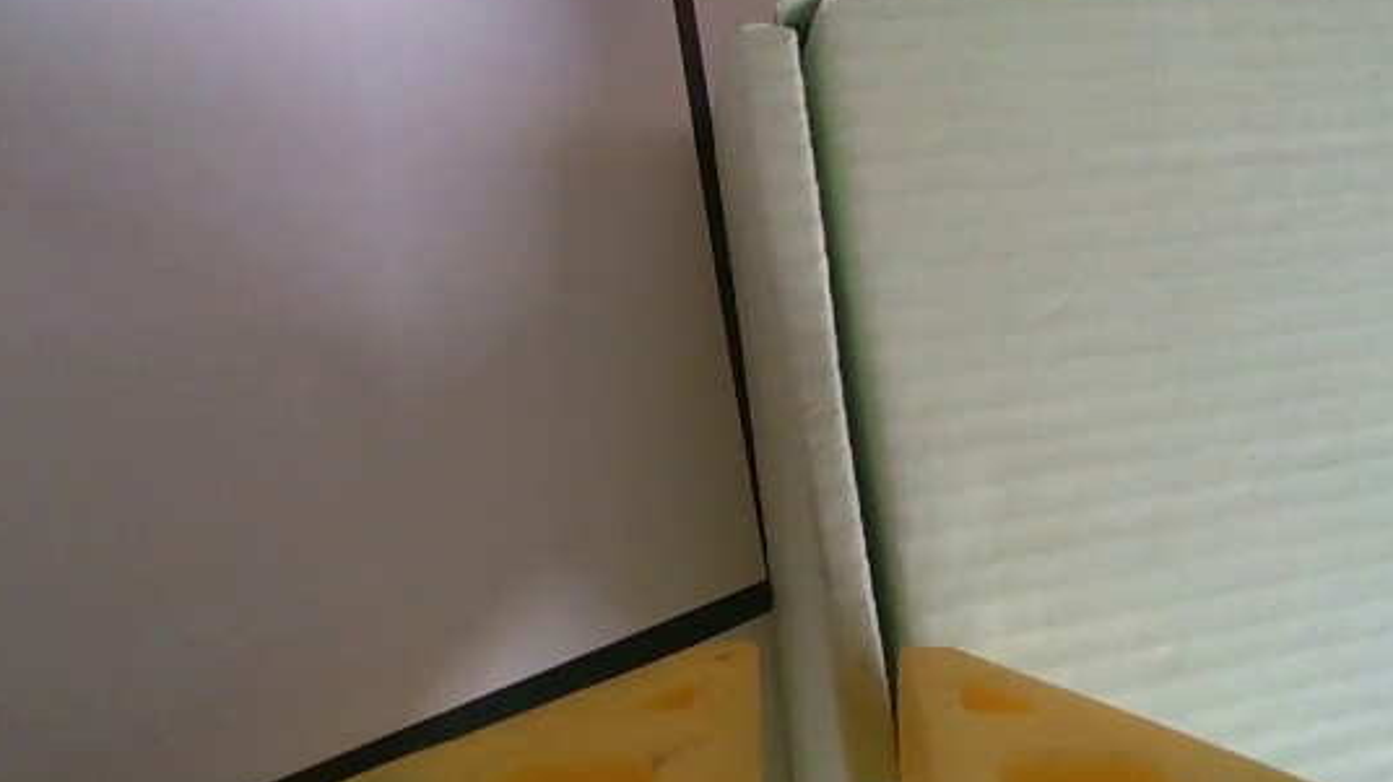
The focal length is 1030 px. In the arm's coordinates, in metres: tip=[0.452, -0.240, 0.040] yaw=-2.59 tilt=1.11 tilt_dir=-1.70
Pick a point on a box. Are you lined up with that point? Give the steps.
Box: pixel (1235, 344)
Going straight down, the gripper lands at: (828, 694)
Gap right in the picture ≈ 0.032 m
Gap up in the picture ≈ 0.035 m
Picture right, in the arm's axes = (cos(yaw), sin(yaw)) = (cos(-2.59), sin(-2.59)) = (-0.852, -0.524)
Picture up, in the arm's axes = (-sin(yaw), cos(yaw)) = (0.524, -0.852)
Move = gap right * picture right + gap up * picture up = 0.032 * (-0.852, -0.524) + 0.035 * (0.524, -0.852) = (-0.009, -0.047) m
Goal = tip + move = (0.452, -0.240) + (-0.009, -0.047) = (0.443, -0.287) m
Distance to move = sqrt((-0.009)^2 + (-0.047)^2) = 0.048 m
Lined up (within 0.02 m)? 0.048 >= 0.02, so no
